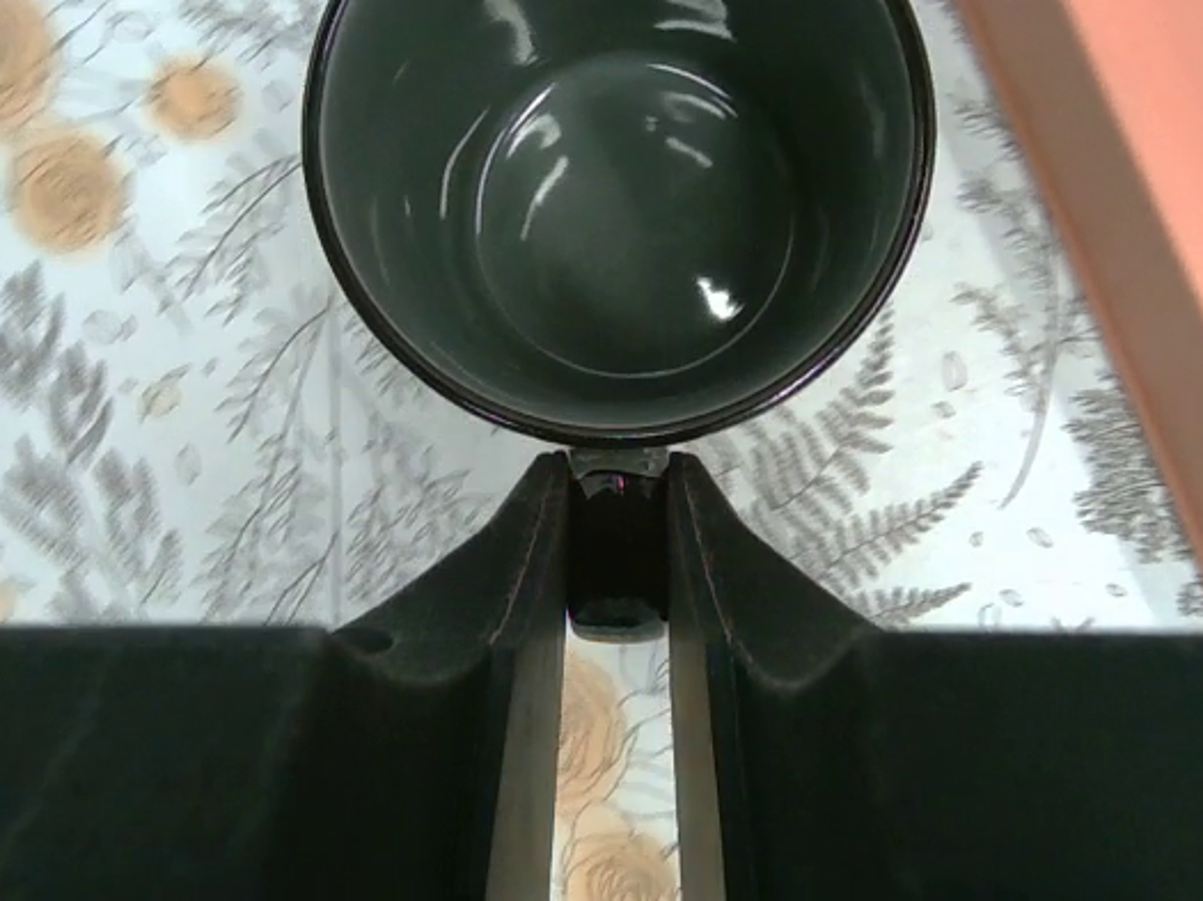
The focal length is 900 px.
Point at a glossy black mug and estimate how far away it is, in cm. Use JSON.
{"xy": [619, 104], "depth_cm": 15.7}
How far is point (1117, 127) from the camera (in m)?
0.177
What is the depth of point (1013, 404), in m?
0.210
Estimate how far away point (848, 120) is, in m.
0.141
